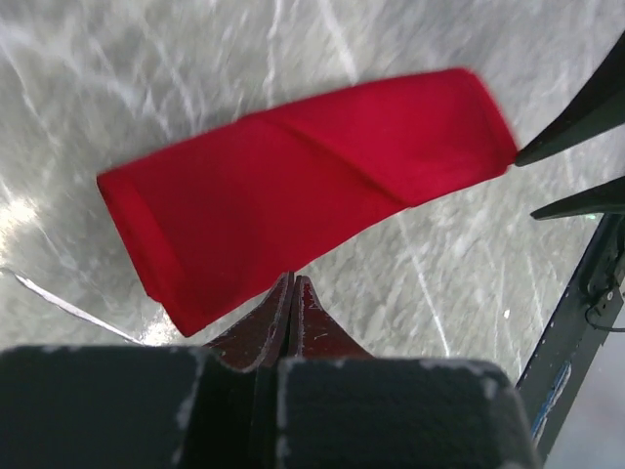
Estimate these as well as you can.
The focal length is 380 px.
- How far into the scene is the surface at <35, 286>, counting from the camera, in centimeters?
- Maybe 16.4cm.
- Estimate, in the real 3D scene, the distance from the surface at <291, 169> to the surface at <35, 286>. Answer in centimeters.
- 12.9cm or so.
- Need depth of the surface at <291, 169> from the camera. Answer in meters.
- The depth is 0.201m.
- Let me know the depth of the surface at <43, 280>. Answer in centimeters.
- I'd say 16.6cm.
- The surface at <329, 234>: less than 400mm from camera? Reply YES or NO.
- YES.
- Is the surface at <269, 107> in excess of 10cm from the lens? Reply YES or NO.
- YES.
